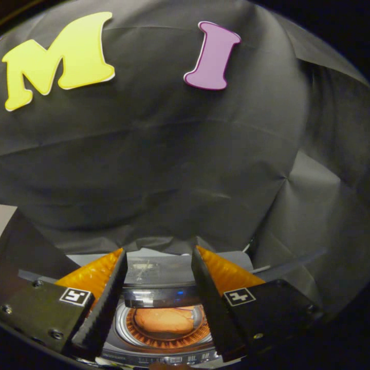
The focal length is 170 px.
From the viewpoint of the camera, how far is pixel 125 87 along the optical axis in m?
0.304

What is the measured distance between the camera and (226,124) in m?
0.429

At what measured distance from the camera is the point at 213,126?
0.433m

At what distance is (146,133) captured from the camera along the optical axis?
41.2 centimetres

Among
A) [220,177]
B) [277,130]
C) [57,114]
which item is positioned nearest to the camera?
[57,114]

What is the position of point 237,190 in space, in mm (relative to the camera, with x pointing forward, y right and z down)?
(582, 190, 22)

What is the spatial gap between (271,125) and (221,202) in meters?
0.364

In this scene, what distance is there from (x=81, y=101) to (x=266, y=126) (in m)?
0.510

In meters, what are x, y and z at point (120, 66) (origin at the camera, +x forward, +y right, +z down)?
(0.259, -0.131, -0.315)

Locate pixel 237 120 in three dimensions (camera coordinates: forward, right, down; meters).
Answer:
(0.419, 0.156, -0.209)

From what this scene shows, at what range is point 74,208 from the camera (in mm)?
528

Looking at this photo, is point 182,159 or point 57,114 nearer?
point 57,114

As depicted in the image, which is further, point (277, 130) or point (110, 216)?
point (110, 216)

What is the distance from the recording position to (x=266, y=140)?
45.1cm

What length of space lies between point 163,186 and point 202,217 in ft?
0.746

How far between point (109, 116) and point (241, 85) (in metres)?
0.360

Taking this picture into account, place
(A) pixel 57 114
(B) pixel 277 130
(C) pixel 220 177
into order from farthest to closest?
(C) pixel 220 177
(B) pixel 277 130
(A) pixel 57 114

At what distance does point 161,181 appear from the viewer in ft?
1.748

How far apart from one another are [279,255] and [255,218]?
209mm

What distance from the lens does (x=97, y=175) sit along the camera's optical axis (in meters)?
0.463

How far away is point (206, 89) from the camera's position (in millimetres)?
351

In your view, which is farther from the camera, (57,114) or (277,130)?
(277,130)

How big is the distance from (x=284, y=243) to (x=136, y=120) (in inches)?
26.65
